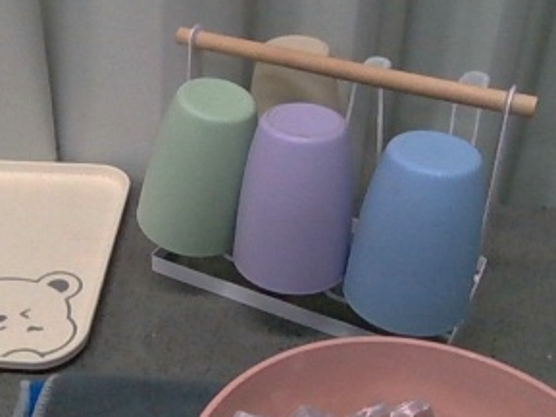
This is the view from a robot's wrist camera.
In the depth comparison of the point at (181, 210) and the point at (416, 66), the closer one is the point at (181, 210).
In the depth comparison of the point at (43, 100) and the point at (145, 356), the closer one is the point at (145, 356).
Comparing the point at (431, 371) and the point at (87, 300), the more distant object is the point at (87, 300).
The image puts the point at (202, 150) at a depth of 489 mm.
